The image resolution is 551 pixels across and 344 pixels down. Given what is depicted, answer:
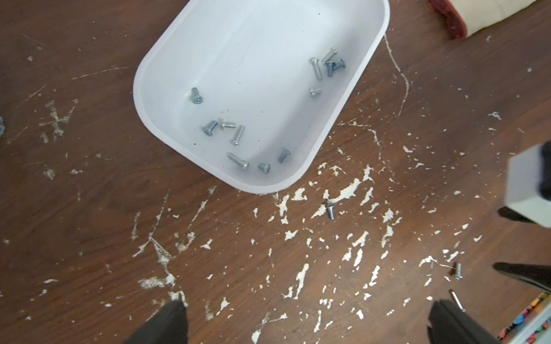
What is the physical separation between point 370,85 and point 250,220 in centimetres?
20.7

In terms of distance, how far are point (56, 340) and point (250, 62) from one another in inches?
12.23

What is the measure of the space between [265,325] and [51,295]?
197 mm

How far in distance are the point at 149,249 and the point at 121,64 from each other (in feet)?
0.611

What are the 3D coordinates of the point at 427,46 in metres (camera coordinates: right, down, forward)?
(0.201, -0.155, 0.310)

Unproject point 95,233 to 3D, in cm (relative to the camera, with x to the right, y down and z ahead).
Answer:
(-17.1, 5.5, 26.6)

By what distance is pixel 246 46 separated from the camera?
11.70 inches

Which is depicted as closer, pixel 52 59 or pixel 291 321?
pixel 291 321

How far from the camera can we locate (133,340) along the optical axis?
7.9 cm

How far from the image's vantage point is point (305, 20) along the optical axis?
1.004 feet

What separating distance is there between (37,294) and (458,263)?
0.426 metres

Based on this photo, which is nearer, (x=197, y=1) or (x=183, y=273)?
(x=197, y=1)

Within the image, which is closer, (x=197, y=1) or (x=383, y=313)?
(x=197, y=1)

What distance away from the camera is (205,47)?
0.284 metres

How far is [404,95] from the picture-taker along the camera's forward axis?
29.8 centimetres

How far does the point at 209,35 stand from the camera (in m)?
0.280

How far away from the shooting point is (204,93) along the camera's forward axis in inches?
11.31

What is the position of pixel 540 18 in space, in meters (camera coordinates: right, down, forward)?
(0.390, -0.213, 0.324)

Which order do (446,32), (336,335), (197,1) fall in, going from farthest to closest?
1. (446,32)
2. (336,335)
3. (197,1)

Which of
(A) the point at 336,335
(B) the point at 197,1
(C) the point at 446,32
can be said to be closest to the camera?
(B) the point at 197,1

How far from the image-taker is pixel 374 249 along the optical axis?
0.886 ft

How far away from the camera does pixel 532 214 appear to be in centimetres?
11.0

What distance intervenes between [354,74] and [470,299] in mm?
270
